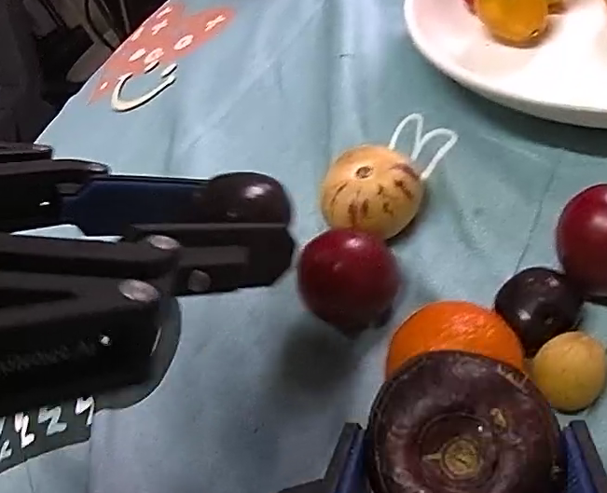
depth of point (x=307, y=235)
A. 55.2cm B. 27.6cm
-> B
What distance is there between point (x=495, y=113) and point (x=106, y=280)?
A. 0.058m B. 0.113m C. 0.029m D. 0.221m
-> D
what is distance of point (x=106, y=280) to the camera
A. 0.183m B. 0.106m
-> B
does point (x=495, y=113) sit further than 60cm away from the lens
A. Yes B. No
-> B
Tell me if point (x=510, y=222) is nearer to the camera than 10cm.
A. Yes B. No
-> B
